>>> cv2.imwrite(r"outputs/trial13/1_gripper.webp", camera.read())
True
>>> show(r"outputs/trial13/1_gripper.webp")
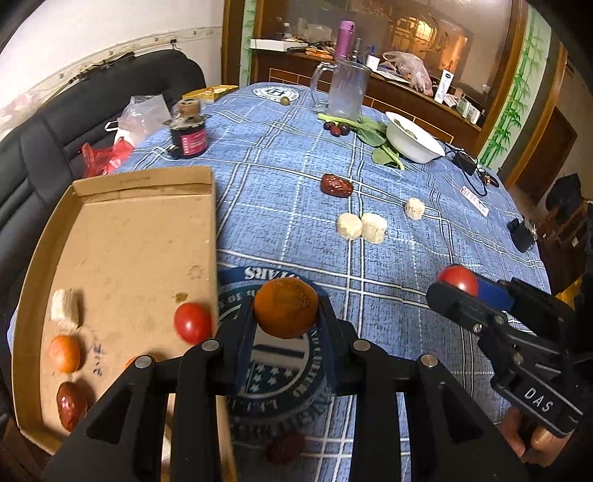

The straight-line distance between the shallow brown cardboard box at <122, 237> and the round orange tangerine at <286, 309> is 20.7 cm.
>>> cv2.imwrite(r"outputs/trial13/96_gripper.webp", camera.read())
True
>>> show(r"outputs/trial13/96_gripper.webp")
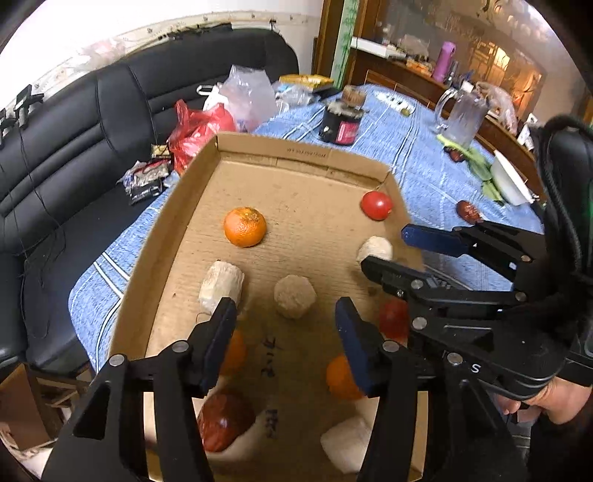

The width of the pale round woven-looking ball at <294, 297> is 2.9 cm.
